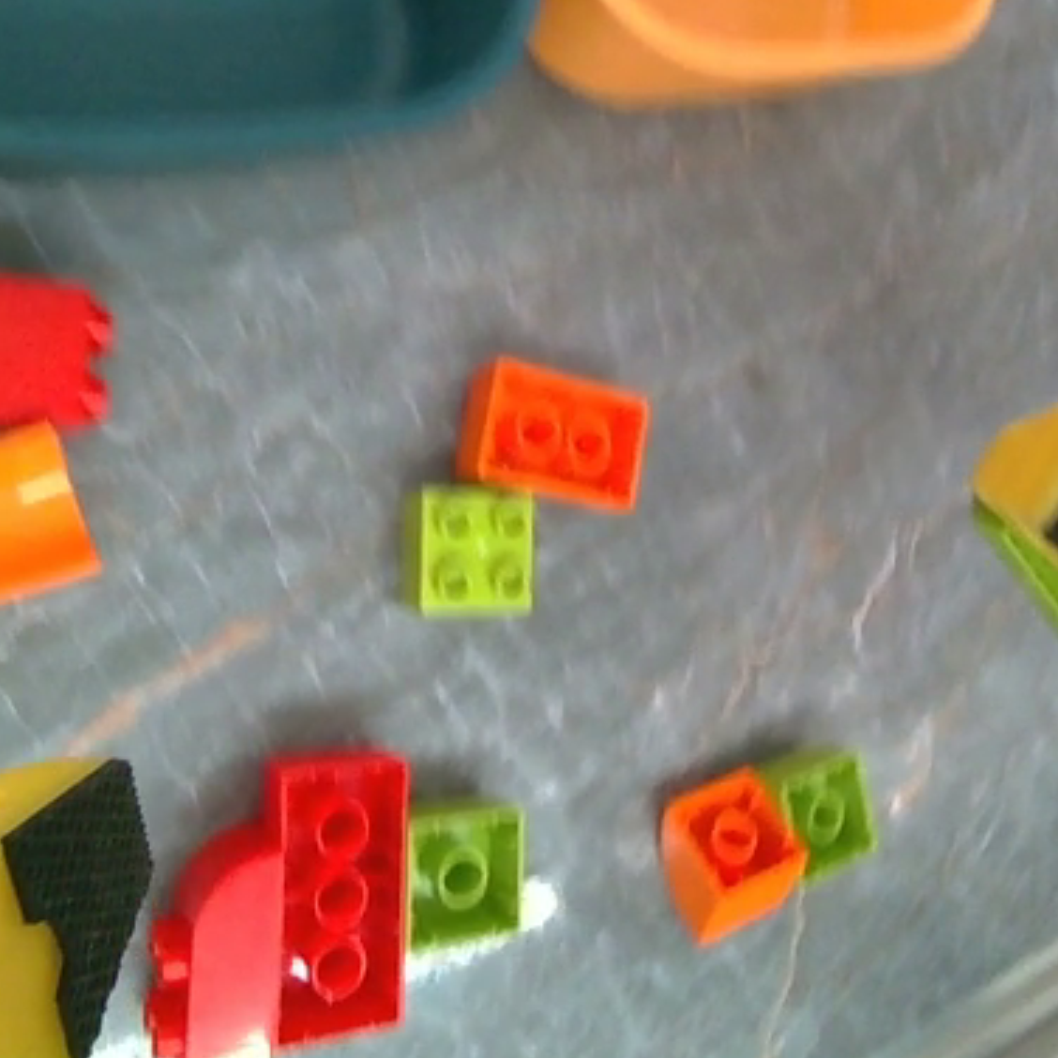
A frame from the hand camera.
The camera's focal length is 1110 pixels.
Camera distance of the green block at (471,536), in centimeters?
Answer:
29 cm
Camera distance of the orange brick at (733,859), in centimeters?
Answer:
32 cm
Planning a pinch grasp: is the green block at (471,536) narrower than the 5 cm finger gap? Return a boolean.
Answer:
true
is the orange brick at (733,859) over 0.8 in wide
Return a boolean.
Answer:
true
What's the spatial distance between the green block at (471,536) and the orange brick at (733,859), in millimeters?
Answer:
122 mm
